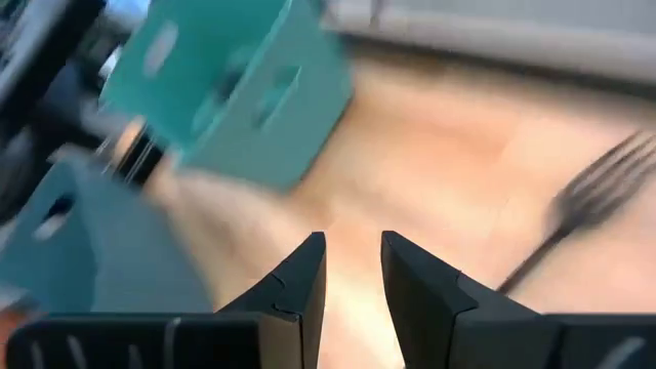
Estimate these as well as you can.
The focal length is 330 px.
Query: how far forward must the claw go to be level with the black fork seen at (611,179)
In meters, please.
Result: 0.084
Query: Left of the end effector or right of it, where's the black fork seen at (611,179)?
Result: right
